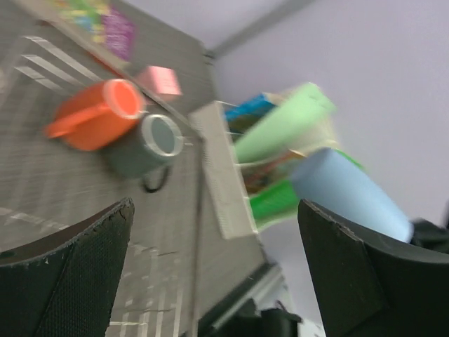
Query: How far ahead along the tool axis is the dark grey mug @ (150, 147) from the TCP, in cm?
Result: 20.1 centimeters.
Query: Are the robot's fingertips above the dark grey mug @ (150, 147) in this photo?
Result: No.
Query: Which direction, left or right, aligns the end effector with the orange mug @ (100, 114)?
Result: Left.
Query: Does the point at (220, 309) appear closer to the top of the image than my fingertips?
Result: No.
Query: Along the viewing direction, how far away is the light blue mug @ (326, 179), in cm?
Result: 25.3 centimeters.
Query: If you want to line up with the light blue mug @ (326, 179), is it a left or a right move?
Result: Right.
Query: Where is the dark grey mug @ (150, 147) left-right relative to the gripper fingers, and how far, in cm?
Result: Left: 10.3 centimeters.
